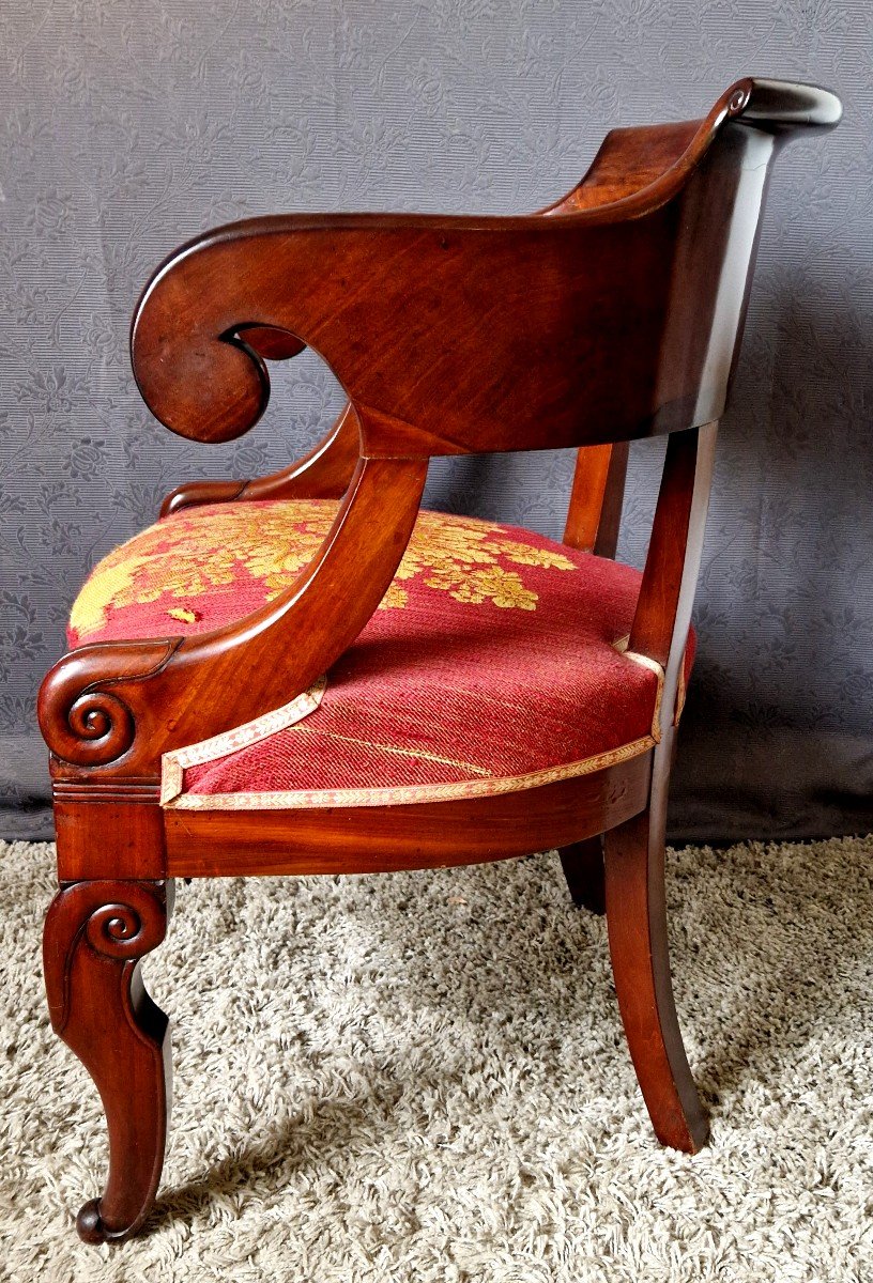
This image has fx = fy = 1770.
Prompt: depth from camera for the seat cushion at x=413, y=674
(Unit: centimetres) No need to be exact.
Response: 130 cm.

